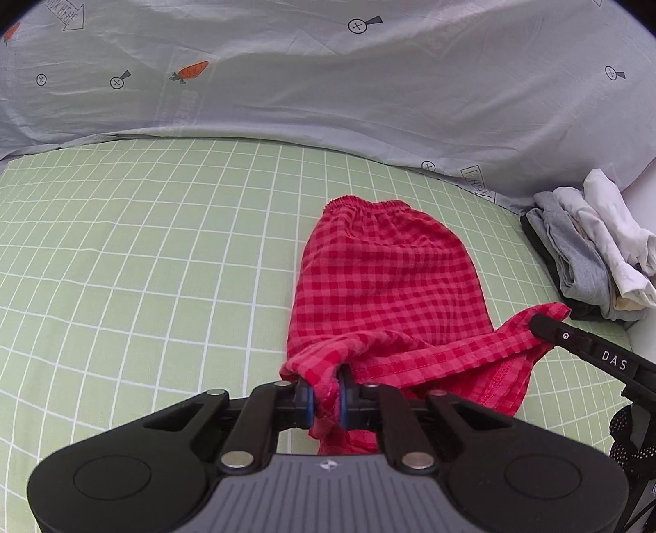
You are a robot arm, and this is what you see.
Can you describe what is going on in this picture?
A black gripper is at a piece of red checked clothing lying on a pale green sheet with a white grid. A light grey cloth printed with carrots and other small drawings is at the back, and a pile of grey, white and black fabric sits on the right.
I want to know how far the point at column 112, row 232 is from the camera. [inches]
11.2in
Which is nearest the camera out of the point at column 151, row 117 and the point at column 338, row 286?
the point at column 338, row 286
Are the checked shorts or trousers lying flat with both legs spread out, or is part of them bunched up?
Part of them is bunched up near the gripper, with one leg stretched out to the side.
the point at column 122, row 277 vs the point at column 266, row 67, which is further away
the point at column 266, row 67
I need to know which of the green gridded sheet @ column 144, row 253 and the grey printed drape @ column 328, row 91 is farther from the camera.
the grey printed drape
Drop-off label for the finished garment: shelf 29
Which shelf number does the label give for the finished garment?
The label gives shelf 29.
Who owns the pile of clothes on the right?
The photo doesn't show who owns that pile, so I can't tell.
